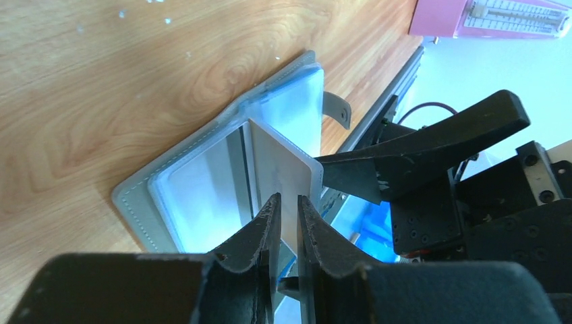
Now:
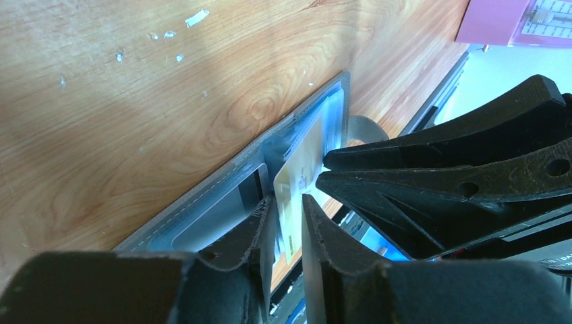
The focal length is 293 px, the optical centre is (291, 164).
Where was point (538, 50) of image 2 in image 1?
[481, 43]
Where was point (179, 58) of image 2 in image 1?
[167, 20]
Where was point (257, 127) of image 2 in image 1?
[232, 91]
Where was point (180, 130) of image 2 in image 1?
[169, 84]
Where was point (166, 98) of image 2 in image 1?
[158, 54]
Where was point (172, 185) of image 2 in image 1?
[163, 133]
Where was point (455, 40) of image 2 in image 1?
[409, 33]
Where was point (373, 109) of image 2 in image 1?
[336, 89]
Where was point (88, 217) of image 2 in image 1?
[96, 151]
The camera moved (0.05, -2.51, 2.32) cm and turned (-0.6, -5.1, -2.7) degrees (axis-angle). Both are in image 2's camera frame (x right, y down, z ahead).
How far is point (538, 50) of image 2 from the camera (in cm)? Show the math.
In image 1: (481, 43)
Lens distortion: small
Without the rotation = (481, 43) rotated by (0.6, 5.1, 2.7) degrees = (528, 42)
Parallax in x = 528 − 538 = -10 px
Pixels from centre = 528 − 291 = 237 px
Depth = (focal length × move right − pixels from centre × move ahead) / parallax = (293 × 0.05 − 237 × 2.32) / (-10) = (14.65 − 549.84) / (-10) = -535.19 / (-10) = 53.5 cm
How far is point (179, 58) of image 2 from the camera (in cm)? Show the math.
In image 1: (167, 20)
Lens distortion: small
Without the rotation = (167, 20) rotated by (0.6, 5.1, 2.7) degrees = (203, 16)
Parallax in y = 16 − 58 = -42 px
Pixels from centre = 16 − 164 = -148 px
Depth = (focal length × move down − pixels from centre × move ahead) / parallax = (293 × (-2.51) − (-148) × 2.32) / (-42) = (-735.43 − (-343.36)) / (-42) = -392.07 / (-42) = 9.3 cm
